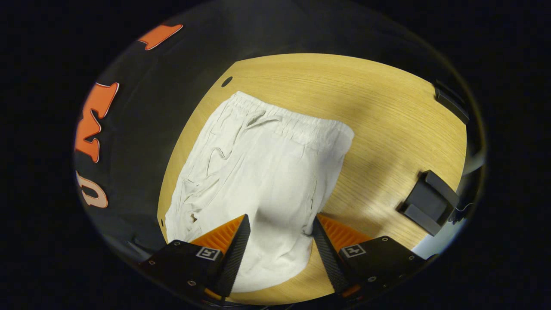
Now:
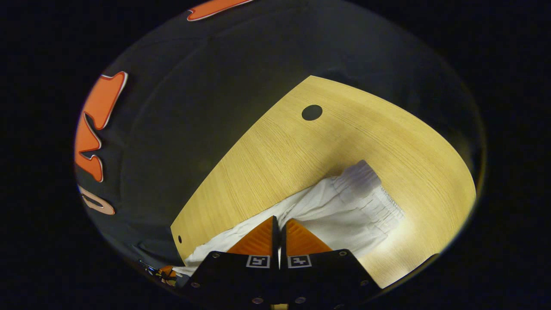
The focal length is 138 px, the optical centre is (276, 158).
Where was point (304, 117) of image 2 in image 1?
[222, 86]
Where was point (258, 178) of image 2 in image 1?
[196, 131]
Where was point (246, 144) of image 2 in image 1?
[193, 118]
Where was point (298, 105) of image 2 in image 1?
[221, 81]
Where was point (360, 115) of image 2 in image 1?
[253, 69]
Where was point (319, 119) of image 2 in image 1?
[230, 82]
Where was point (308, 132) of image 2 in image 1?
[224, 93]
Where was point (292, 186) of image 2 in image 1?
hidden
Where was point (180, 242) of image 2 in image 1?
[162, 225]
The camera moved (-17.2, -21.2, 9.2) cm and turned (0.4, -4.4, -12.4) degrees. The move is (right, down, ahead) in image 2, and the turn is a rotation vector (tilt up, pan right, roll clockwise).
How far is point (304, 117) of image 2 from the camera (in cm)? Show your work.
Match in image 1: (222, 86)
Lens distortion: too large to triangulate
Depth by eye: about 35.2 cm
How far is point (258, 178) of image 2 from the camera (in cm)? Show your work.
Match in image 1: (196, 131)
Lens distortion: too large to triangulate
Depth by eye: about 34.2 cm
